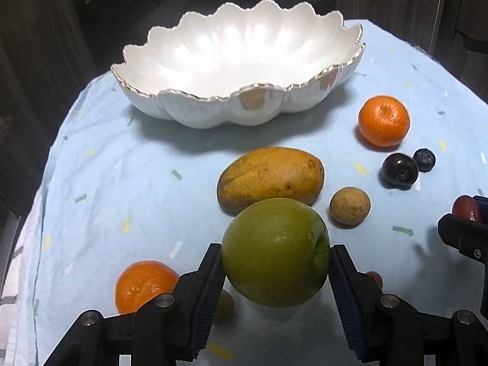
Input: If the gripper is at the image centre, which way, left or right, must it move in the image to reach the light blue cloth at column 126, row 192?
Output: left
Input: If you cut the photo in half but wanted to keep the part of the light blue cloth at column 126, row 192, which half would you keep, left or right?
Output: left
